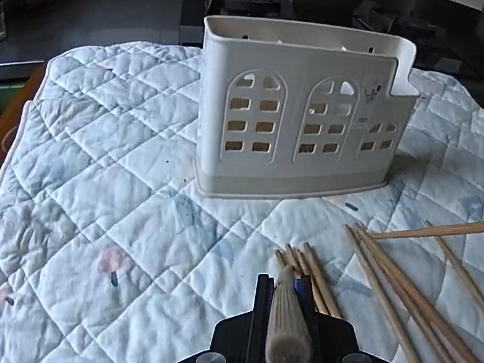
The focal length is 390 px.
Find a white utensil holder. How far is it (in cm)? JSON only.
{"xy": [304, 108], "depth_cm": 29.5}
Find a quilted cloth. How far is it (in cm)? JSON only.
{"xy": [103, 269], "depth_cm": 25.6}
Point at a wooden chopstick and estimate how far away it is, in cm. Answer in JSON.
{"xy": [453, 260], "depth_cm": 32.4}
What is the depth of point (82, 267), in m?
0.251
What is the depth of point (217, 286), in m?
0.265
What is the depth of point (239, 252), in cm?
29.4
